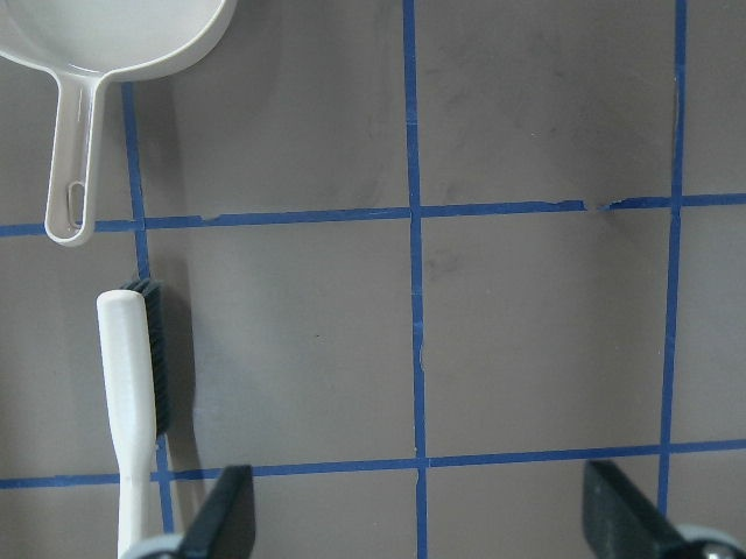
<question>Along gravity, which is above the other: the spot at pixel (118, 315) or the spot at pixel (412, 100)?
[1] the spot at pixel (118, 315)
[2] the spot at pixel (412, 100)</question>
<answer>[1]</answer>
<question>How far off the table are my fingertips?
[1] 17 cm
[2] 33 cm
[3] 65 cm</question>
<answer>[2]</answer>
